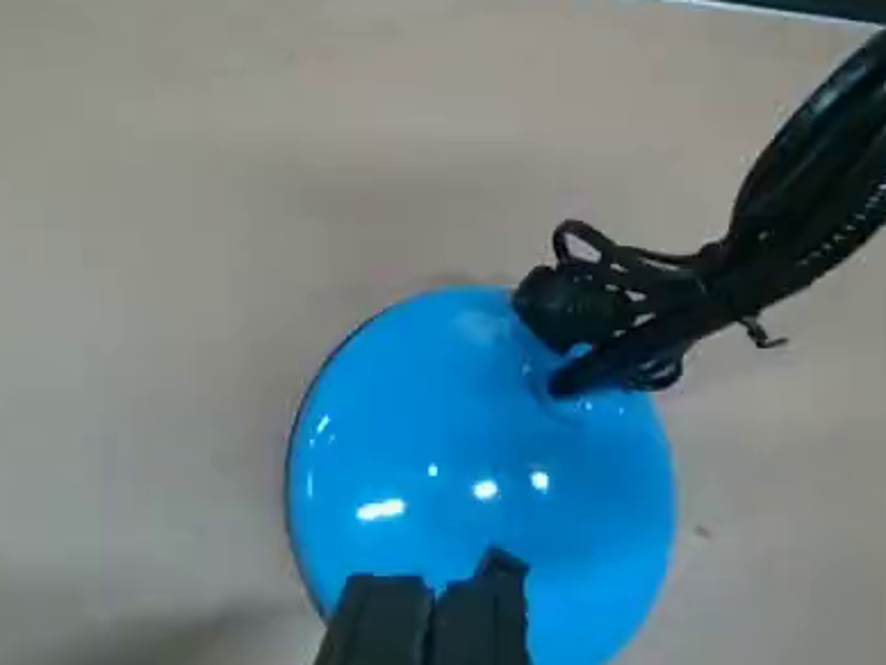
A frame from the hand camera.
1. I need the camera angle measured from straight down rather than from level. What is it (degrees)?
26 deg
